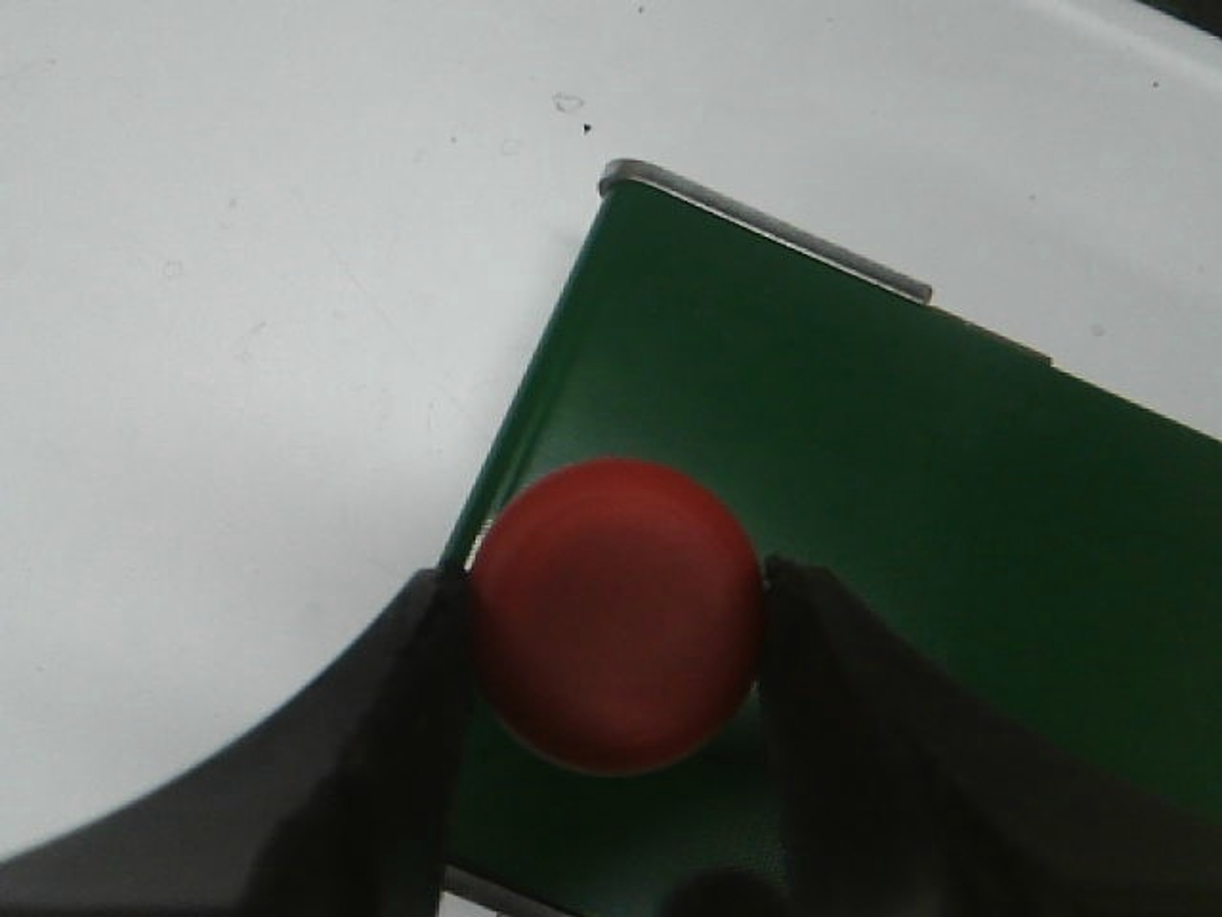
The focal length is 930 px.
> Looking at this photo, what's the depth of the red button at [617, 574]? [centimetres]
roughly 12.0 centimeters
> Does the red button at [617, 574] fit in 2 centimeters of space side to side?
no
